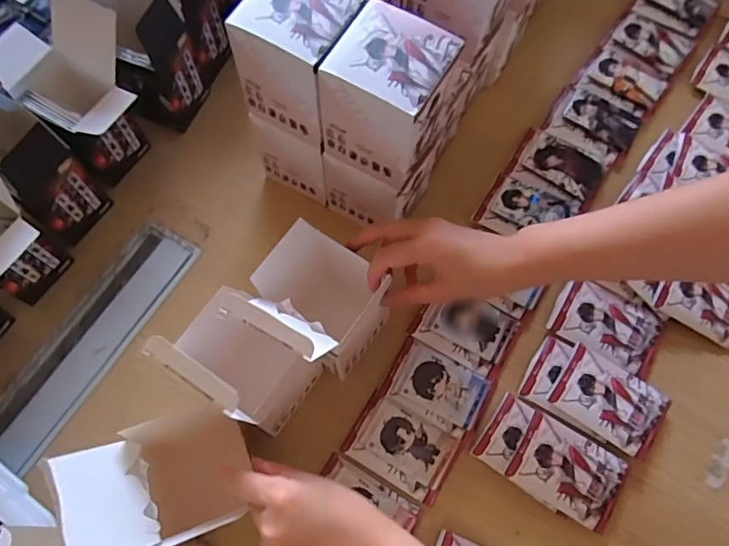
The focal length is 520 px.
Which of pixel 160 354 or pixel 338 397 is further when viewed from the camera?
pixel 338 397

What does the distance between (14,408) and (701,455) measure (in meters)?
0.70

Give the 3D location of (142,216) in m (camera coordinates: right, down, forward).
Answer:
(-0.263, -0.065, 0.609)

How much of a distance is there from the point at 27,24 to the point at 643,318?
861 mm

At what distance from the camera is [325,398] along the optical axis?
0.53 meters

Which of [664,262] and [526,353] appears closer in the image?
[664,262]

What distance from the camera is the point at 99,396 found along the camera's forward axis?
0.52 meters

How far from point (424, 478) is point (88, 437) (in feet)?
1.11

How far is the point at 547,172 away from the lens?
619 millimetres

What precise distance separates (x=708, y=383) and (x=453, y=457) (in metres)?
0.28

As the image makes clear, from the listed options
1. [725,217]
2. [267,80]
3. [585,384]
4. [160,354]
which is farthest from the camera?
[585,384]

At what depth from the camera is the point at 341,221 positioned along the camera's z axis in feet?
1.96

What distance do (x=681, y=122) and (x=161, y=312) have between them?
0.65 metres

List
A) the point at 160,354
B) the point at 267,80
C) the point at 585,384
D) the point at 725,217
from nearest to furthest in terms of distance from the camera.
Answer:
the point at 160,354 < the point at 725,217 < the point at 267,80 < the point at 585,384

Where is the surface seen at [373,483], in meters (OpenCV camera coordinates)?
(0.008, 0.204, 0.489)

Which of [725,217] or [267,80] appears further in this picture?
[267,80]

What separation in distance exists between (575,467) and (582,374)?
0.09 m

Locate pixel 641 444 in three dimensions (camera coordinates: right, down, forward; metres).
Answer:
(0.268, 0.167, 0.509)

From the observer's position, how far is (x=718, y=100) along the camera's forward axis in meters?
0.67

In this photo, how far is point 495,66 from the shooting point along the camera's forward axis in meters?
0.65

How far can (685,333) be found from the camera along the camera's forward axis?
563 millimetres

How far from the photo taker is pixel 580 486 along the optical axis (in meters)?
0.49

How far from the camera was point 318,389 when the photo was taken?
1.751 ft
